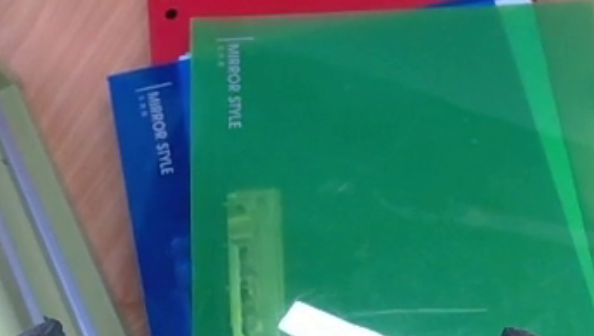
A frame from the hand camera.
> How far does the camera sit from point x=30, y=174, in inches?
16.2
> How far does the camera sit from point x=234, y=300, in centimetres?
39.5
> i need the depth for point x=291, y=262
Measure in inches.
15.9
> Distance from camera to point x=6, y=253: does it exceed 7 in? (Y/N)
Y.
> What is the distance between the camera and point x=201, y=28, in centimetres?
45.1
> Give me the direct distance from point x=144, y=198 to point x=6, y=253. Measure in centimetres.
12.6
